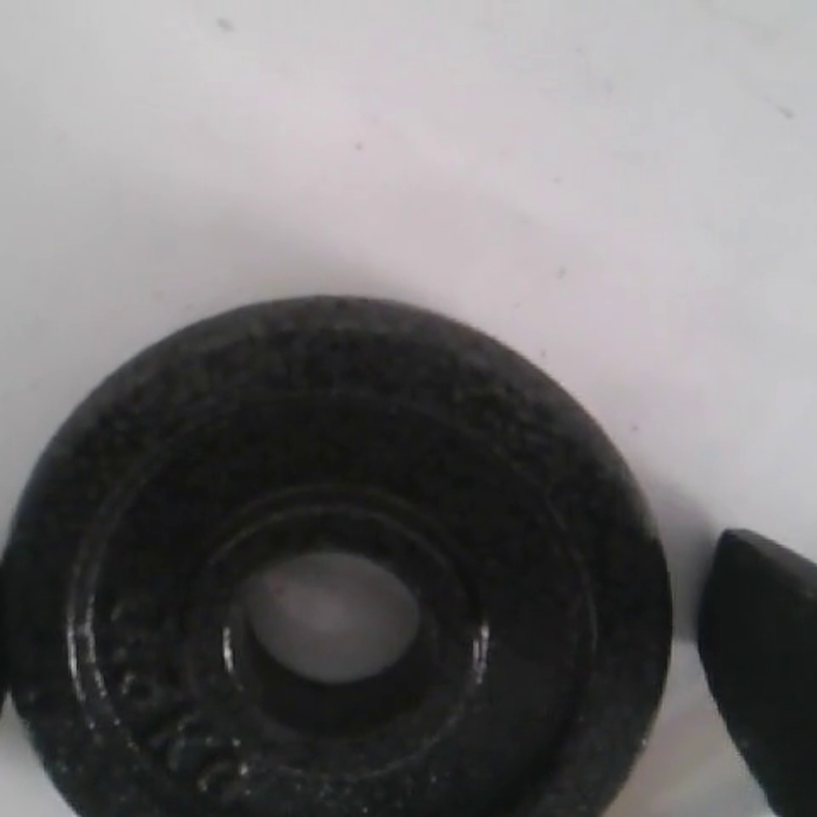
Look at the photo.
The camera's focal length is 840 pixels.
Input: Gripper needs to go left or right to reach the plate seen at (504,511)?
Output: right
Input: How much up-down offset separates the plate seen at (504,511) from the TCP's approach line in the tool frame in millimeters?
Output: up 18 mm
